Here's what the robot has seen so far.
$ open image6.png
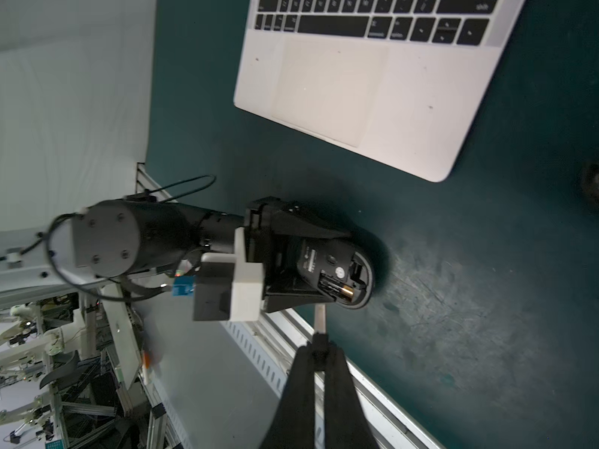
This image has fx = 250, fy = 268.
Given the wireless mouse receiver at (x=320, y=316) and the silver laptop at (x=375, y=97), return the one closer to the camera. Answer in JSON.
{"estimate": "wireless mouse receiver"}
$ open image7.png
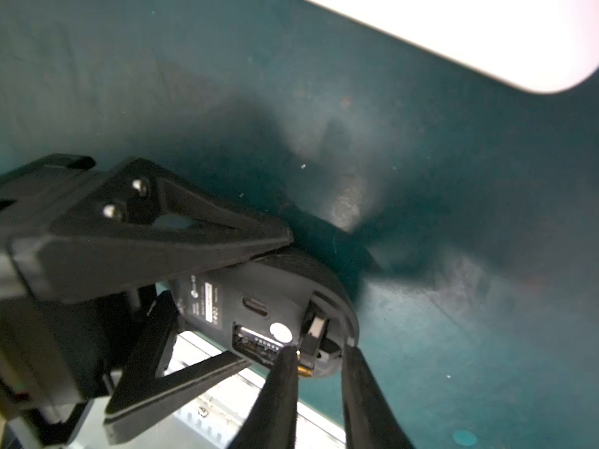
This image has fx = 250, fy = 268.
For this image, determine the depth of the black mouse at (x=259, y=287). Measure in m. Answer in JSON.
{"estimate_m": 0.108}
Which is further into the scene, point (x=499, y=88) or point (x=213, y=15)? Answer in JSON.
{"estimate": "point (x=213, y=15)"}
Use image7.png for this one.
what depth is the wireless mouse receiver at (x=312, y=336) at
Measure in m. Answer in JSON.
{"estimate_m": 0.100}
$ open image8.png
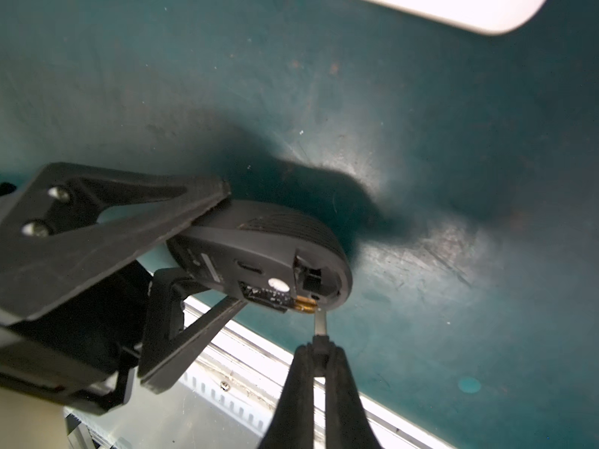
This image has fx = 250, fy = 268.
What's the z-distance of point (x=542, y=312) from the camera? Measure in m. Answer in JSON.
{"estimate_m": 0.108}
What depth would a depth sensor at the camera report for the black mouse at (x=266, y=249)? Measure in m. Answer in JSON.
{"estimate_m": 0.105}
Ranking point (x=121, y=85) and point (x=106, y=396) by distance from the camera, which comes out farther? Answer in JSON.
{"estimate": "point (x=121, y=85)"}
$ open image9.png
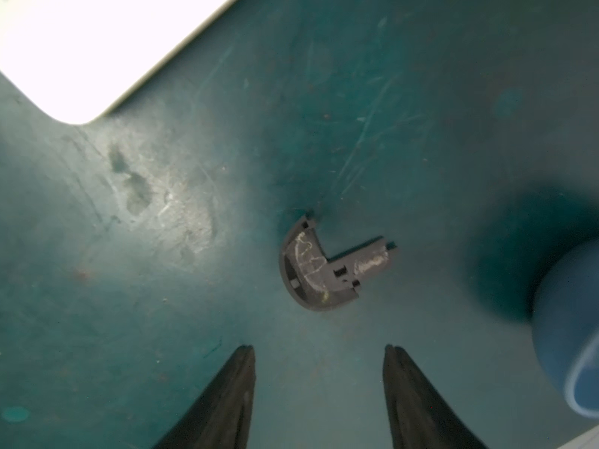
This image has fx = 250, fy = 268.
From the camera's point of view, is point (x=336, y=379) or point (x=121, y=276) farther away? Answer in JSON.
{"estimate": "point (x=336, y=379)"}
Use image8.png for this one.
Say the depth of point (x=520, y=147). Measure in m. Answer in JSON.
{"estimate_m": 0.090}
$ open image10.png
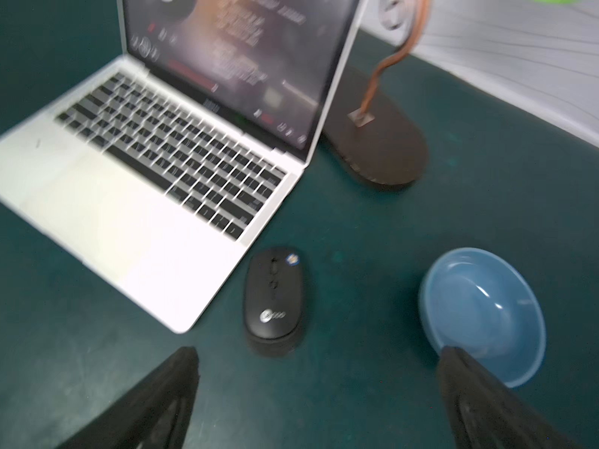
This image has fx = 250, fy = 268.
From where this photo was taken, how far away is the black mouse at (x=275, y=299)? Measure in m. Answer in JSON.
{"estimate_m": 0.242}
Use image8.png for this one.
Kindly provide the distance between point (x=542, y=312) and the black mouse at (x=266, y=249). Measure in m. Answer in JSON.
{"estimate_m": 0.126}
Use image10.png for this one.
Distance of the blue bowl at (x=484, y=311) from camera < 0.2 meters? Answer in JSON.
{"estimate": false}
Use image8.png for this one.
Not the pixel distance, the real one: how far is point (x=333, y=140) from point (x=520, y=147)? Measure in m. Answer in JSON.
{"estimate_m": 0.073}
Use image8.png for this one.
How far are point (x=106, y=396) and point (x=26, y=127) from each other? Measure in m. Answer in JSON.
{"estimate_m": 0.211}
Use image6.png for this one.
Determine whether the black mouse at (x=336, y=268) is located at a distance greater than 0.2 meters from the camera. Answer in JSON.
{"estimate": true}
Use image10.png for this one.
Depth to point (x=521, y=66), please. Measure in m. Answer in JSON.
{"estimate_m": 0.384}
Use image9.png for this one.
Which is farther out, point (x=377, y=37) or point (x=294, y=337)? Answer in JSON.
{"estimate": "point (x=294, y=337)"}
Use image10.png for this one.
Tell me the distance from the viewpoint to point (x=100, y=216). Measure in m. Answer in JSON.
{"estimate_m": 0.278}
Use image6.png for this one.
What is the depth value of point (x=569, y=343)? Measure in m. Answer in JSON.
{"estimate_m": 0.159}
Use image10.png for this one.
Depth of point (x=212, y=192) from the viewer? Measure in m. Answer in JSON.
{"estimate_m": 0.299}
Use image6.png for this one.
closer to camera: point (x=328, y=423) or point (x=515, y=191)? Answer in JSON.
{"estimate": "point (x=328, y=423)"}
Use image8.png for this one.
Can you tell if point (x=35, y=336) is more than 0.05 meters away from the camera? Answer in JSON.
{"estimate": true}
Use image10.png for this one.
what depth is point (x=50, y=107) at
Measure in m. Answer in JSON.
{"estimate_m": 0.324}
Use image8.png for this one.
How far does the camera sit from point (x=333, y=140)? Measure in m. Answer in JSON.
{"estimate_m": 0.116}
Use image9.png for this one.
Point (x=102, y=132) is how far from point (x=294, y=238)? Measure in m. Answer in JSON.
{"estimate_m": 0.086}
